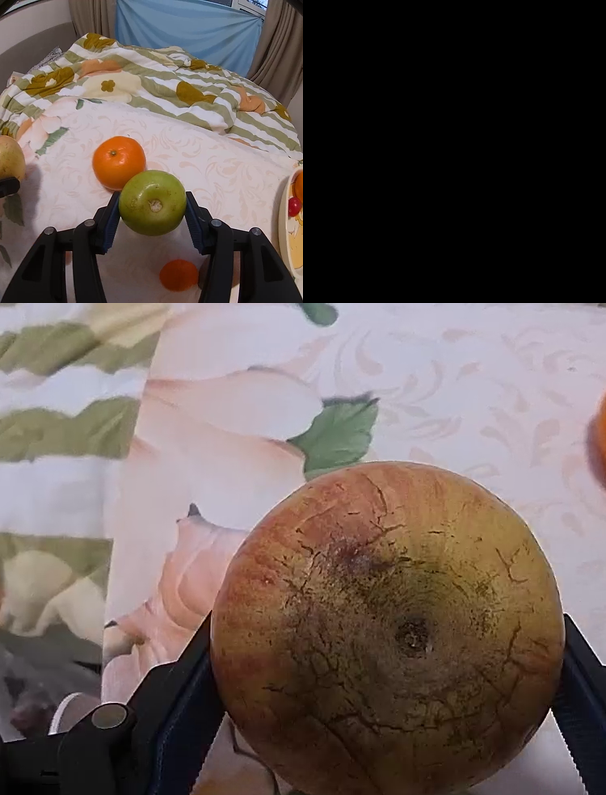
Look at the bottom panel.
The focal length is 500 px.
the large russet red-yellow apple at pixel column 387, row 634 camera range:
3.1 inches
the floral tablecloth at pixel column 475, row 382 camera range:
8.2 inches
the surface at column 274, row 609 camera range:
3.2 inches
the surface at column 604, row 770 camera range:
2.6 inches
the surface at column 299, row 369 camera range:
8.4 inches
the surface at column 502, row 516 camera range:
3.4 inches
